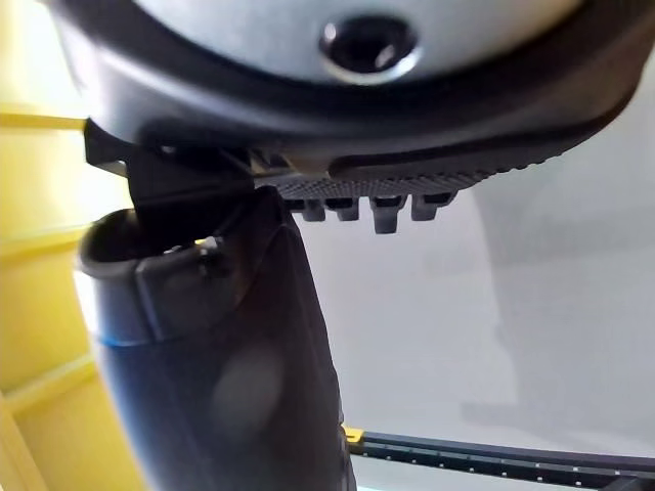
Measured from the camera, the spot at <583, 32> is 4.3cm away.
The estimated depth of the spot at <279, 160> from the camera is 6.3cm.
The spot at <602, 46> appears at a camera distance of 4.4cm.
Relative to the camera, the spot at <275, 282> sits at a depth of 6.6cm.
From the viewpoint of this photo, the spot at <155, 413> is 6.0cm away.
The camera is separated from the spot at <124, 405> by 6.2cm.
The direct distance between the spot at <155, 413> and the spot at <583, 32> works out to 9.6cm.
